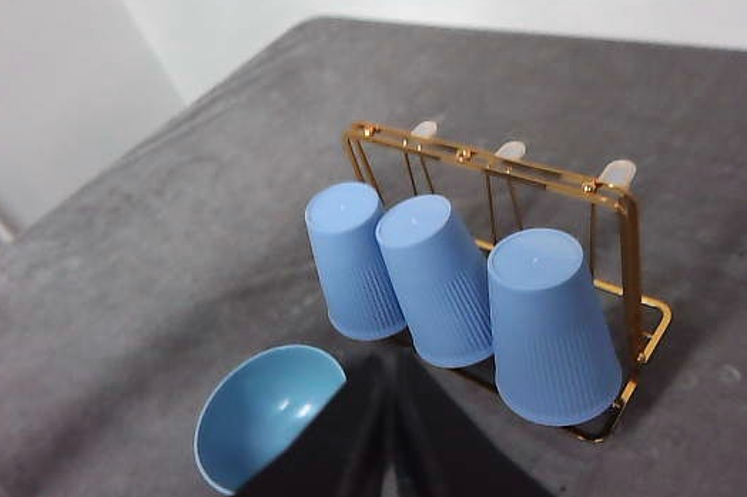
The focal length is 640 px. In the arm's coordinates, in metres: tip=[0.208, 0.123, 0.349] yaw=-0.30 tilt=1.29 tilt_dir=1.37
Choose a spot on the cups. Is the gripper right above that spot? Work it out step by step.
Cups: at (549, 323)
Going straight down, the gripper lands: below the image
Error right in the image ≈ 0.034 m
Error up in the image ≈ 0.174 m
Image right, in the arm's axes = (cos(yaw), sin(yaw)) = (cos(-0.30), sin(-0.30)) = (0.955, -0.296)
Image up, in the arm's axes = (-sin(yaw), cos(yaw)) = (0.296, 0.955)
Move = error right × image right + error up × image up = 0.034 × (0.955, -0.296) + 0.174 × (0.296, 0.955) = (0.084, 0.156) m
Target = tip + move = (0.208, 0.123) + (0.084, 0.156) = (0.292, 0.279) m
Length of the move = √(0.084² + 0.156²) = 0.177 m
Lined up (within 0.02 m)? 0.177 ≥ 0.02, so no
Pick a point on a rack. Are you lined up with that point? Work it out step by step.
Rack: at (489, 158)
Going straight down, the gripper lands: below the image
Error right in the image ≈ 0.024 m
Error up in the image ≈ 0.275 m
Image right, in the arm's axes = (cos(yaw), sin(yaw)) = (cos(-0.30), sin(-0.30)) = (0.955, -0.296)
Image up, in the arm's axes = (-sin(yaw), cos(yaw)) = (0.296, 0.955)
Move = error right × image right + error up × image up = 0.024 × (0.955, -0.296) + 0.275 × (0.296, 0.955) = (0.104, 0.256) m
Target = tip + move = (0.208, 0.123) + (0.104, 0.256) = (0.312, 0.379) m
Length of the move = √(0.104² + 0.256²) = 0.276 m
Lined up (within 0.02 m)? 0.276 ≥ 0.02, so no
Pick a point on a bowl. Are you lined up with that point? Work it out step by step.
Bowl: at (268, 415)
Going straight down, the gripper lands: below the image
Error right in the image ≈ -0.196 m
Error up in the image ≈ 0.228 m
Image right, in the arm's axes = (cos(yaw), sin(yaw)) = (cos(-0.30), sin(-0.30)) = (0.955, -0.296)
Image up, in the arm's axes = (-sin(yaw), cos(yaw)) = (0.296, 0.955)
Move = error right × image right + error up × image up = -0.196 × (0.955, -0.296) + 0.228 × (0.296, 0.955) = (-0.120, 0.276) m
Target = tip + move = (0.208, 0.123) + (-0.120, 0.276) = (0.088, 0.399) m
Length of the move = √((-0.120)² + 0.276²) = 0.301 m
Lined up (within 0.02 m)? 0.301 ≥ 0.02, so no
